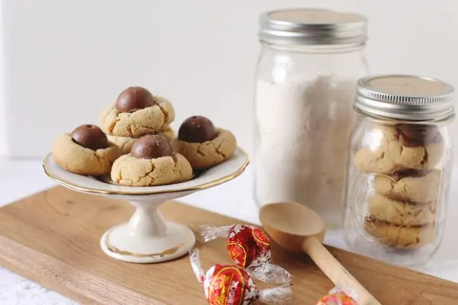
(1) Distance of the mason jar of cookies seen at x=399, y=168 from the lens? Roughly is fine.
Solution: Depth: 28in.
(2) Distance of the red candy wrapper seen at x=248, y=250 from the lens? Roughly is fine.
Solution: Depth: 27in.
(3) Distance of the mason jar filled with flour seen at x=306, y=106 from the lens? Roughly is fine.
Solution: Depth: 31in.
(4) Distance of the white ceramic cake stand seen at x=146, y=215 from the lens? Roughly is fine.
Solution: Depth: 29in.
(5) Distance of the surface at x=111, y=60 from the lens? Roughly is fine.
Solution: Depth: 37in.
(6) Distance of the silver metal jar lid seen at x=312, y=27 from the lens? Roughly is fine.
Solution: Depth: 30in.
